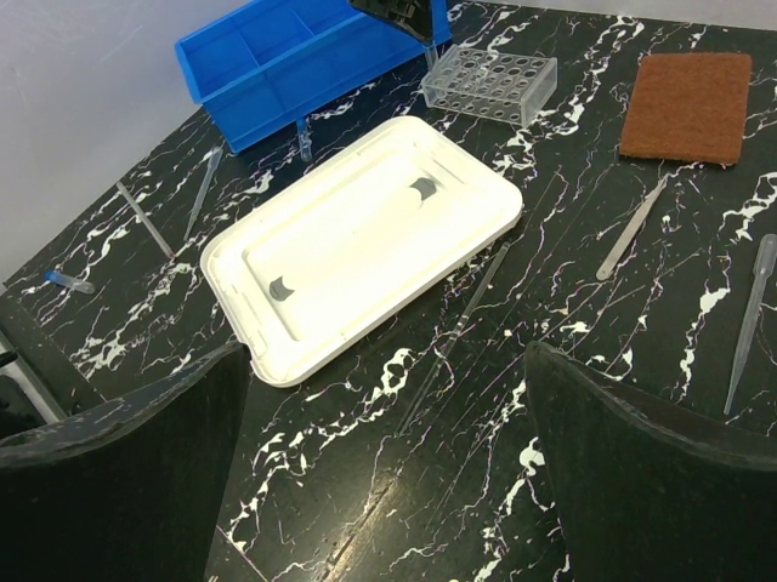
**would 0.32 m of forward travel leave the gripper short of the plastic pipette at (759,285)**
No

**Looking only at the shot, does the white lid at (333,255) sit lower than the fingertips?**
No

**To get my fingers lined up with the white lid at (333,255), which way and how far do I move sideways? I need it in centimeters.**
Left 5.8 cm

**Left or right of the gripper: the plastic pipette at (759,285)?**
Right

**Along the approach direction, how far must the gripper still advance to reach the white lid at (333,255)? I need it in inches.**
10.3 in

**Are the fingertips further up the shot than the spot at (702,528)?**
Yes

